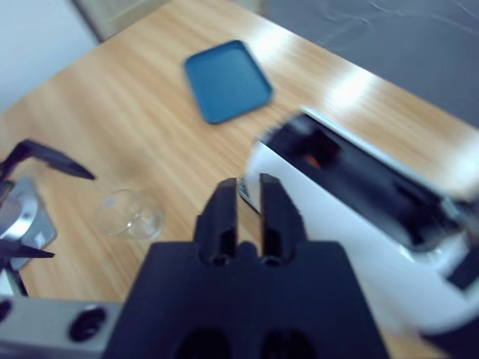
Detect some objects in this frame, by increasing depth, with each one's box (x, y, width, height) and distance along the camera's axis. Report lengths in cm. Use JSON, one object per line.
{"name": "silver metal object", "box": [0, 177, 57, 94], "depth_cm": 42.0}
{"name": "clear glass cup", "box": [96, 189, 68, 51], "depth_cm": 43.0}
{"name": "blue square plate", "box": [184, 40, 88, 83], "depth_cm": 53.3}

